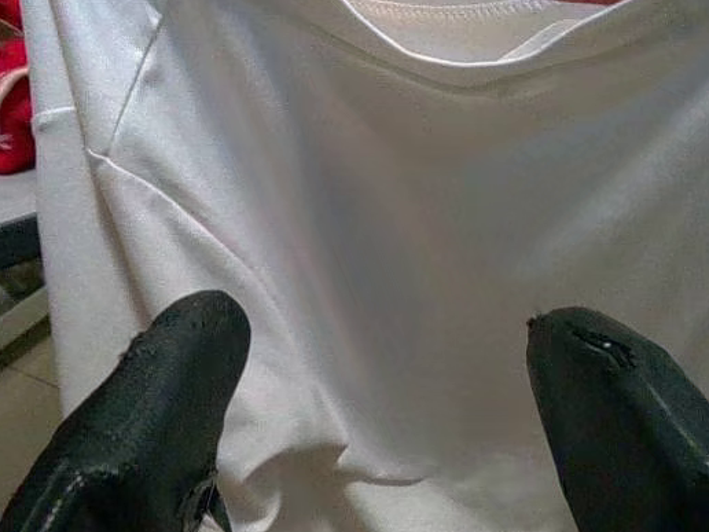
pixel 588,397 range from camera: 7.8 cm.
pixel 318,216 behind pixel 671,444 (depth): 18.8 cm.
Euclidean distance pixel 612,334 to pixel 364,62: 17.4 cm.
